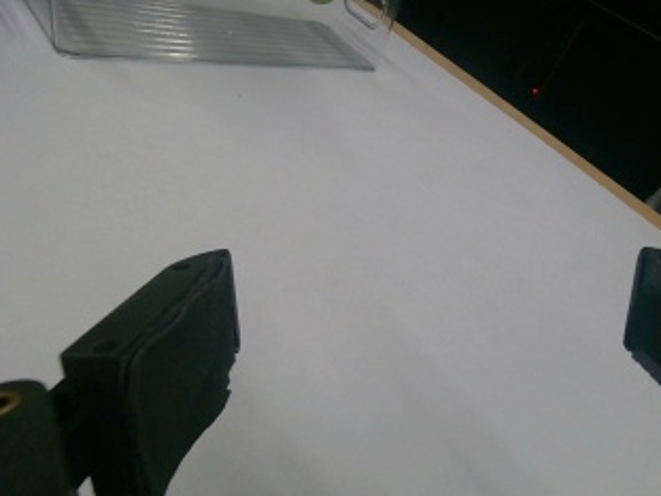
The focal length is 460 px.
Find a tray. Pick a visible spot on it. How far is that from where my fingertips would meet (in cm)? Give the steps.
Where the fingertips would meet: at (428, 267), depth ~ 11.2 cm
Tray: at (198, 26), depth ~ 34.9 cm
Ahead = object depth - fingertip depth = 34.9 - 11.2 = 23.7 cm
Right of the fingertips ~ -15.6 cm
Down from the fingertips ~ -16.8 cm
Distance = sqrt(ahead**2 + right**2 + down**2) = sqrt(23.7**2 + (-15.6)**2 + (-16.8)**2) = 33.0 cm
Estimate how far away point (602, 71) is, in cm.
165.5
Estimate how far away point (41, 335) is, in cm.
14.5
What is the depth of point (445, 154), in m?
0.351
